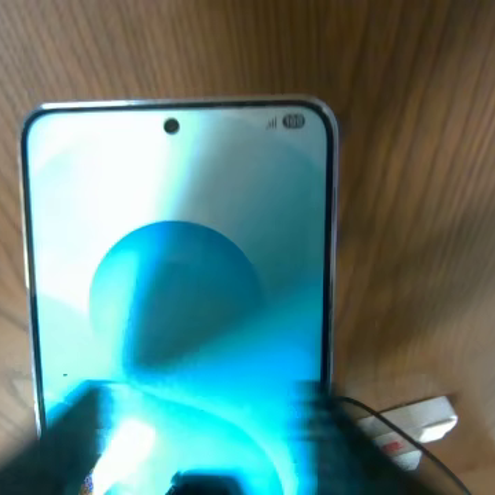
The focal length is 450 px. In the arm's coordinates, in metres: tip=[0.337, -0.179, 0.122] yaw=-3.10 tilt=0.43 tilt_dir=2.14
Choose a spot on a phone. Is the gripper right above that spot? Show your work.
Phone: pixel (179, 190)
Where the gripper would land: (188, 362)
Gap right in the picture ~ 0.004 m
Gap up in the picture ~ 0.031 m
Picture right, in the arm's axes = (cos(yaw), sin(yaw)) = (cos(-3.10), sin(-3.10)) = (-0.999, -0.042)
Picture up, in the arm's axes = (-sin(yaw), cos(yaw)) = (0.042, -0.999)
Move = gap right * picture right + gap up * picture up = 0.004 * (-0.999, -0.042) + 0.031 * (0.042, -0.999) = (-0.003, -0.031) m
Target = tip + move = (0.337, -0.179) + (-0.003, -0.031) = (0.334, -0.210) m
Distance to move = sqrt((-0.003)**2 + (-0.031)**2) = 0.031 m
Lined up (within 0.02 m)? 0.031 >= 0.02, so no
